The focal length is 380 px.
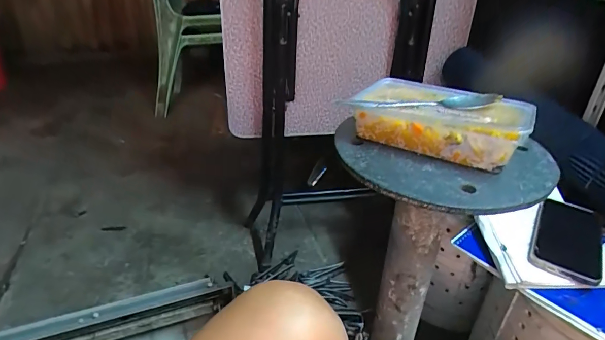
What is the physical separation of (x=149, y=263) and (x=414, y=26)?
2.972ft

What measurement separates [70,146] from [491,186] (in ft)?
5.422

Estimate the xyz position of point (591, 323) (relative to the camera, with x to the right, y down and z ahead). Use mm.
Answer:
(335, 178, 440)

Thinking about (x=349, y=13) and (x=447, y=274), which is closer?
(x=447, y=274)

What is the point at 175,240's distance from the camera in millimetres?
1127

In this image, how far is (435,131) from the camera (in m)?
0.354

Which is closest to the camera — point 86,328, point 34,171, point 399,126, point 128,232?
point 399,126

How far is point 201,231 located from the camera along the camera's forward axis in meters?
1.163

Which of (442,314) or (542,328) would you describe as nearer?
(542,328)

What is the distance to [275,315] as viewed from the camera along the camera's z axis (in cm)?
31.4

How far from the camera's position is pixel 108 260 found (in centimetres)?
101.8

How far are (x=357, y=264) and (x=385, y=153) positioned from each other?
70.8cm

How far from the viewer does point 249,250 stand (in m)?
1.076

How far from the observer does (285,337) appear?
0.995 feet

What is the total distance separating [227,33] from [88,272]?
738 millimetres

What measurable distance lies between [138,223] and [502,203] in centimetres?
107.6

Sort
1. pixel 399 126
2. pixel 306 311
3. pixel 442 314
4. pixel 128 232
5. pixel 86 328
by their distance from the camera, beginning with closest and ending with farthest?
pixel 306 311 < pixel 399 126 < pixel 86 328 < pixel 442 314 < pixel 128 232

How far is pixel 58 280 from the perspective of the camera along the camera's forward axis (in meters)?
0.986

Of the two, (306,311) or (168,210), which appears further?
(168,210)

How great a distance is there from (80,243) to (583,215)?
1.233 m

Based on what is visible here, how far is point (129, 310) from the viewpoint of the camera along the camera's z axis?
70.2 cm

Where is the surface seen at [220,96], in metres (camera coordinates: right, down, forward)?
(-0.388, -0.350, 1.794)

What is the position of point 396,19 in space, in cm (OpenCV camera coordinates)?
(21.3, -34.1, 85.9)
